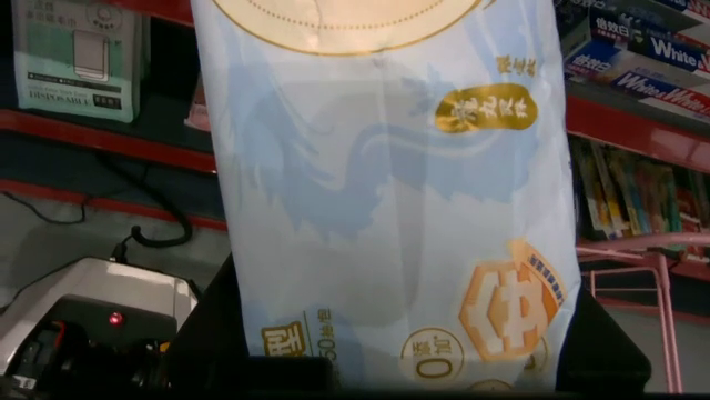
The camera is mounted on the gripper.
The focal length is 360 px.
Operator: From the camera's viewpoint, is the surface at (22, 251) closer in than the surface at (78, 311)? Write 1 for yes and 0 for no.
Robot: 0
Operator: What margin of depth does the surface at (103, 179) have over the surface at (110, 85) in cm? Tell me briefly.
Robot: Estimated 35.6 centimeters.
Operator: Work out whether the surface at (105, 230) or the surface at (675, 173) is the more distant one. Tell me briefly.
Robot: Looks like the surface at (105, 230).
Operator: Camera-to-surface at (676, 217) range in cm? Tell me briefly.
Robot: 88.9 centimeters or so.
Operator: How much is the distance from the surface at (22, 251) to the surface at (105, 230) in cm? Tell me briefly.
Robot: Approximately 21.9 centimeters.
